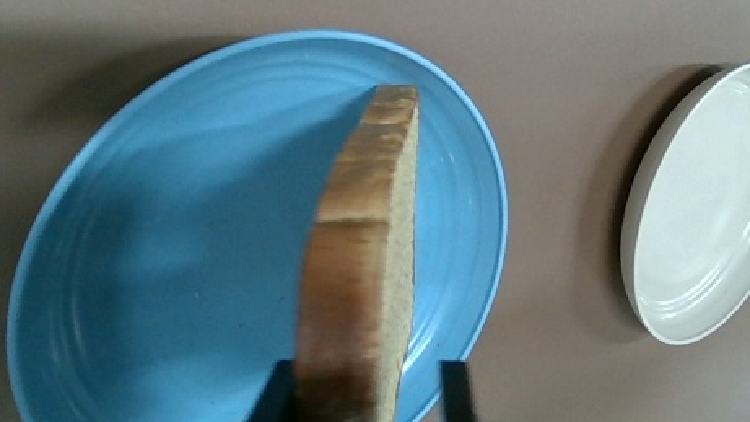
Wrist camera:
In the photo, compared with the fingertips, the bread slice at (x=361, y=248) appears higher.
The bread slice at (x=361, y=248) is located 6.0 centimetres from the end effector's fingertips.
